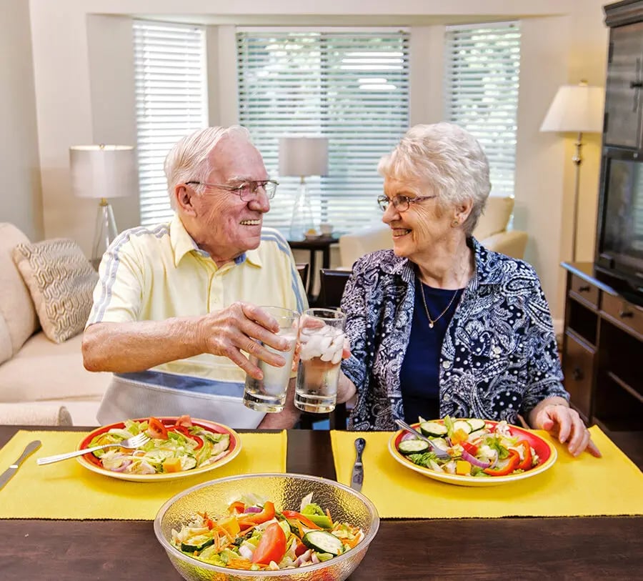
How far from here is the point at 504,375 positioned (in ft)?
6.37

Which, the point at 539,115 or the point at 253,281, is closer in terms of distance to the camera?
the point at 253,281

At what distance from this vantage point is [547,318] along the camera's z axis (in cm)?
196

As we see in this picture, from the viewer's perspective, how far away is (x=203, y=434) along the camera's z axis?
61.4 inches

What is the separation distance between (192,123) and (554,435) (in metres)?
5.06

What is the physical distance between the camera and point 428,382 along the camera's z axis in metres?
1.95

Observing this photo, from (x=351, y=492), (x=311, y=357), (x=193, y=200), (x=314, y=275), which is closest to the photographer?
(x=351, y=492)

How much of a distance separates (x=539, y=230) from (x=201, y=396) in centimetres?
435

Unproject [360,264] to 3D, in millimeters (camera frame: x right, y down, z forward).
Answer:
(98, -65, 2102)

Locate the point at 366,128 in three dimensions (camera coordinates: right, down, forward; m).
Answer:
(0.34, -1.24, 6.41)

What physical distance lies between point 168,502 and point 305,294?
104cm

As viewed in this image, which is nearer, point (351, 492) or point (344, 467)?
point (351, 492)

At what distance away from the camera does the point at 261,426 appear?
1.95m

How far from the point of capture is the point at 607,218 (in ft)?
12.9

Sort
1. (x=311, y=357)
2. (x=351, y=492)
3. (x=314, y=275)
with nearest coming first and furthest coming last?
(x=351, y=492)
(x=311, y=357)
(x=314, y=275)

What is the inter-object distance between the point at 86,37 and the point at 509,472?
4.62 metres

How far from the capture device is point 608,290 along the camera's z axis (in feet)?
11.8

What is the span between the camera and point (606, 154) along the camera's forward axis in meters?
3.89

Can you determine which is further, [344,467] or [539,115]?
[539,115]

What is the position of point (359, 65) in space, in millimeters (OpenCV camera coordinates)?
(283, -1698, 6316)

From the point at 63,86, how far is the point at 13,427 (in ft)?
13.1

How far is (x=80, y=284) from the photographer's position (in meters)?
3.99

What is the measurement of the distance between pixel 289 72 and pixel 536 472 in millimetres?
5331
